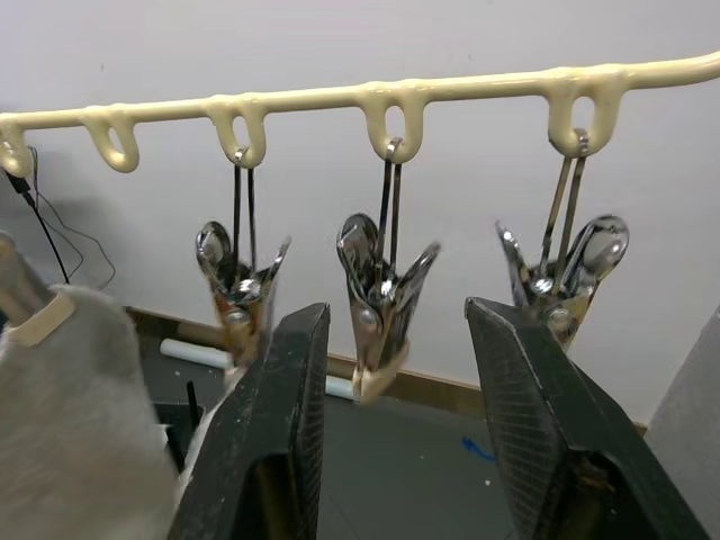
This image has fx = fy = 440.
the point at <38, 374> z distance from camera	186 millimetres
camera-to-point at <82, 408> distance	198 millimetres
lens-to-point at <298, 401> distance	68 millimetres
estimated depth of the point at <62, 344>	197 millimetres
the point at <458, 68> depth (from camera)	706 millimetres
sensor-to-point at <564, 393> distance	68 millimetres
